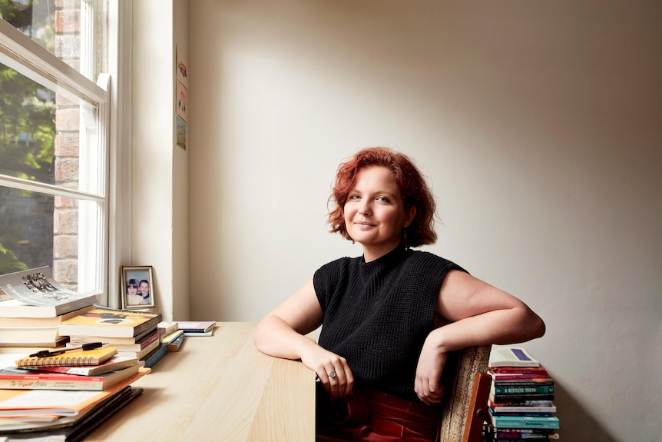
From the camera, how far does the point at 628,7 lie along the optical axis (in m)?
2.35

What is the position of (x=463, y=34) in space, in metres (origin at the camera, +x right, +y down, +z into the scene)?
(0.66, -0.93, 2.32)

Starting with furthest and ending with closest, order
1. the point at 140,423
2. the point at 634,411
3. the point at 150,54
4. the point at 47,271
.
the point at 634,411, the point at 150,54, the point at 47,271, the point at 140,423

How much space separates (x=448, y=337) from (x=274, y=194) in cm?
137

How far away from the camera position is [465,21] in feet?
7.63

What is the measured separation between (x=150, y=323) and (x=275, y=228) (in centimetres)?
110

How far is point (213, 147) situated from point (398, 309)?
4.67 feet

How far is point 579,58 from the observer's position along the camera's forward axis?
7.72 ft

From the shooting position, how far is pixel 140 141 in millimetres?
1969

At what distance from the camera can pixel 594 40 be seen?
2.36m

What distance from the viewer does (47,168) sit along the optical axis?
1.50 meters

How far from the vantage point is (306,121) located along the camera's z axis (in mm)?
2281

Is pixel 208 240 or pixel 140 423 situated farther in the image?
pixel 208 240

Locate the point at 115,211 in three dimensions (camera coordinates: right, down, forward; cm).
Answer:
(-86, -4, 187)

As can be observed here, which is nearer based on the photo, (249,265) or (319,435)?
(319,435)

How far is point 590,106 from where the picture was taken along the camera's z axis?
236 centimetres

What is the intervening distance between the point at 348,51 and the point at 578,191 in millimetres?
1354

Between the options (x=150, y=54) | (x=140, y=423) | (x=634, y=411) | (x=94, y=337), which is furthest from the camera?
(x=634, y=411)

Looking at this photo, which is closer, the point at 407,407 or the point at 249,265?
the point at 407,407

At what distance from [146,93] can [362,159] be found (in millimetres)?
1132

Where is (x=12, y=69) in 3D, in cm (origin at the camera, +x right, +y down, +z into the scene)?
(-89, -42, 130)

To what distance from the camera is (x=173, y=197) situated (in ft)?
6.57

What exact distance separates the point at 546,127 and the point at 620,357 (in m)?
1.22
